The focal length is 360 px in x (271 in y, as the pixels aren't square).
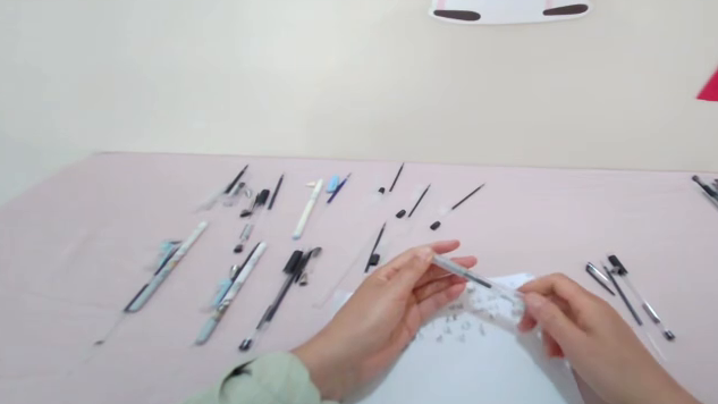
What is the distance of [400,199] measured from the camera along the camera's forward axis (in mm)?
524

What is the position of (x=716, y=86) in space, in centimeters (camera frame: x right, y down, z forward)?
(50.9, -20.3, 36.2)

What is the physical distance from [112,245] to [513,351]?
43.8 centimetres

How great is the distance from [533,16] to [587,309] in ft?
1.308

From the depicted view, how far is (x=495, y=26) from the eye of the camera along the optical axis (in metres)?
0.356

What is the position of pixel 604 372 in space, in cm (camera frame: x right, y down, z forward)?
(17.8, 16.5, 27.1)

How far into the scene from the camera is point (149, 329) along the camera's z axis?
43.6 centimetres

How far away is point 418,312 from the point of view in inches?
15.11

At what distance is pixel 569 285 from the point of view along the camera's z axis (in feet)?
1.053

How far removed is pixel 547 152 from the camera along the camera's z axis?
53.1cm

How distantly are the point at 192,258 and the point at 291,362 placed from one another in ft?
0.718

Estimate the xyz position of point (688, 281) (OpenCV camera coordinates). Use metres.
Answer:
(0.378, 0.135, 0.373)

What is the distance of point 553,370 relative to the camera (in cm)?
33.8

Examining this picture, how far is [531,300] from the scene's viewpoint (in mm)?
320

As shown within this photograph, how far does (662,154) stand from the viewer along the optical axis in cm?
49.9
